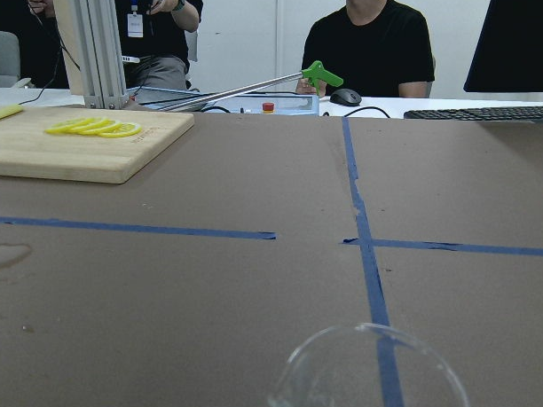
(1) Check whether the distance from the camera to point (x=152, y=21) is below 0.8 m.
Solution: No
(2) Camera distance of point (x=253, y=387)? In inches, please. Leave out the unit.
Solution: 8.0
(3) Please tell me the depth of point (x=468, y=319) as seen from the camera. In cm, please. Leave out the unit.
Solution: 24.8
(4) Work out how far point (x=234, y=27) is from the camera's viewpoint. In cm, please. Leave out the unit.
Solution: 243.7
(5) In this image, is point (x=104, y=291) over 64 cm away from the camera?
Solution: No
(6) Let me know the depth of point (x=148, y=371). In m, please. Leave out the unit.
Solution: 0.211
